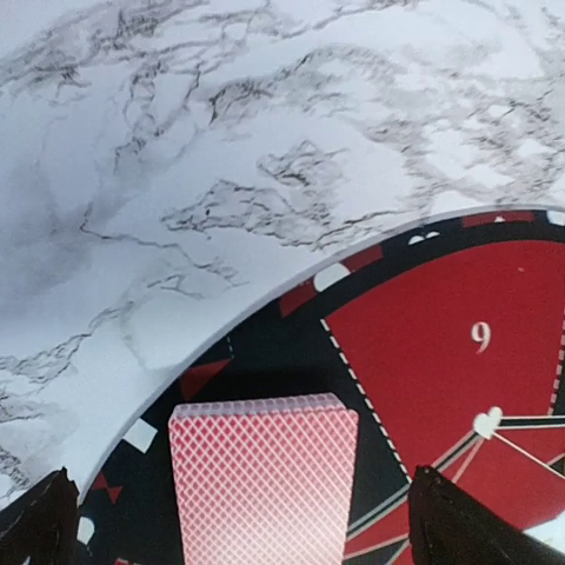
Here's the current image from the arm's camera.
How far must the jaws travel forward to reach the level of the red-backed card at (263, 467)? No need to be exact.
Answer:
3 centimetres
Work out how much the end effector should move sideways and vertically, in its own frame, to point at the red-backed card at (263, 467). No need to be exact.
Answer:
Right by 1 centimetre, down by 3 centimetres
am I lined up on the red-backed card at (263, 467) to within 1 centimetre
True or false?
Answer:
False
